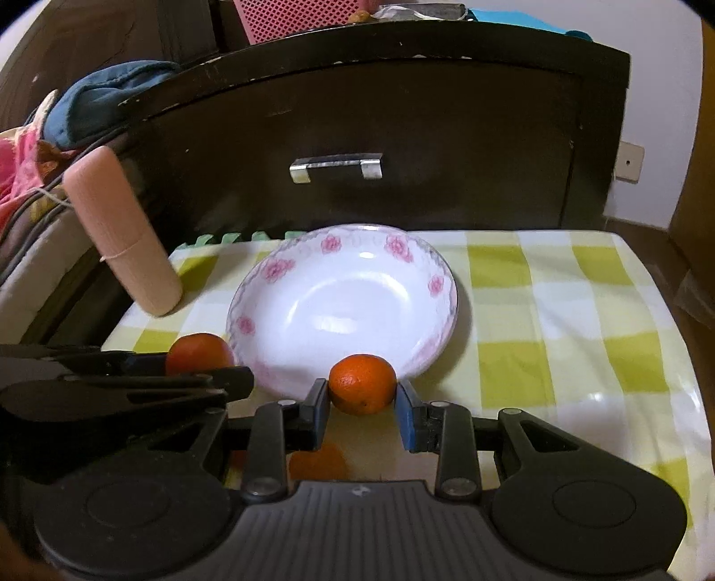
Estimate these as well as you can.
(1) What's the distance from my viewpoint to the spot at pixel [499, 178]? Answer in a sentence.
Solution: The spot at pixel [499, 178] is at a depth of 28.0 centimetres.
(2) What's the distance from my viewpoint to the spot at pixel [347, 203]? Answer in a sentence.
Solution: The spot at pixel [347, 203] is at a depth of 34.0 centimetres.
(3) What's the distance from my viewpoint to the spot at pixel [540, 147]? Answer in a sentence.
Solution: The spot at pixel [540, 147] is at a depth of 24.4 centimetres.
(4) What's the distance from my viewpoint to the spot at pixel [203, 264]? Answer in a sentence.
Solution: The spot at pixel [203, 264] is at a depth of 37.2 centimetres.
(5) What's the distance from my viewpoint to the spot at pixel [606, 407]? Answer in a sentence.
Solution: The spot at pixel [606, 407] is at a depth of 18.4 centimetres.
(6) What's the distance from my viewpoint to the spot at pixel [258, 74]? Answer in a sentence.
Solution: The spot at pixel [258, 74] is at a depth of 24.4 centimetres.
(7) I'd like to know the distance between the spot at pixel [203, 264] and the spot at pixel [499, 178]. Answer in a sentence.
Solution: The Euclidean distance from the spot at pixel [203, 264] to the spot at pixel [499, 178] measures 34.4 centimetres.
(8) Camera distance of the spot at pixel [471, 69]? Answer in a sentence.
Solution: The spot at pixel [471, 69] has a depth from the camera of 21.0 centimetres.
